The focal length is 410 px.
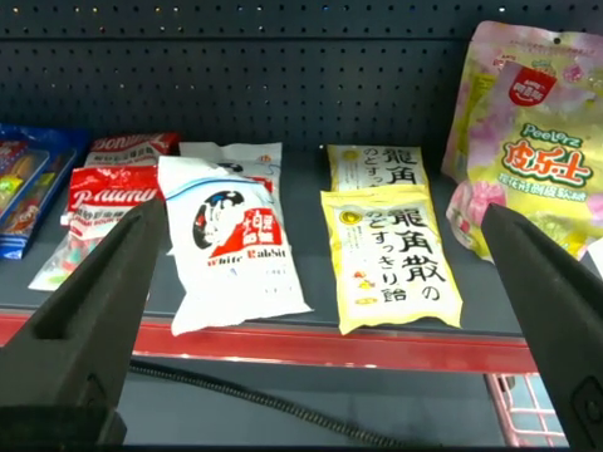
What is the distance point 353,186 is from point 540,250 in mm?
341

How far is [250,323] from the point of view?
1.120 ft

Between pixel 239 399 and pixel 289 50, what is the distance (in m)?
0.50

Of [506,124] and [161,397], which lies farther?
[161,397]

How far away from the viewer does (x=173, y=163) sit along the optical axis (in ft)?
1.29

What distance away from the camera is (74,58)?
0.44 meters

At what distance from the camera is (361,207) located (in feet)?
1.39

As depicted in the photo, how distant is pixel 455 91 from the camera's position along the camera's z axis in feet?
1.46

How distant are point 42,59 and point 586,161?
523mm

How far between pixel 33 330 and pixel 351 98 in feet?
1.40

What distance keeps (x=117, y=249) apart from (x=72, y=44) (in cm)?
42.4

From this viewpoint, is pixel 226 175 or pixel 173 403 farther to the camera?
pixel 173 403

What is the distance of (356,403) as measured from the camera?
0.62 m

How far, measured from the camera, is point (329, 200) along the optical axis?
0.43 m

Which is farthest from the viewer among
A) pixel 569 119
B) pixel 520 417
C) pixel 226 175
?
pixel 520 417

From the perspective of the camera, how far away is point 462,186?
0.40 m

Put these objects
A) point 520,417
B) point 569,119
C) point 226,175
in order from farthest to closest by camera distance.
point 520,417 > point 226,175 > point 569,119

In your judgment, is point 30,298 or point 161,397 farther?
point 161,397

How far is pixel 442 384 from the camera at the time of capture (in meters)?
0.64

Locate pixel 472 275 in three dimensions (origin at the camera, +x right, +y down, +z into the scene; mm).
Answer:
(161, 47, 391)

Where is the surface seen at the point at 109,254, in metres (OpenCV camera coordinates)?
(-0.046, 0.007, 0.099)

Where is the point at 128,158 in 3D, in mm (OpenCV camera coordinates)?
(-196, -76, 468)

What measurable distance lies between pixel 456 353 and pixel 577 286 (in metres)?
0.28
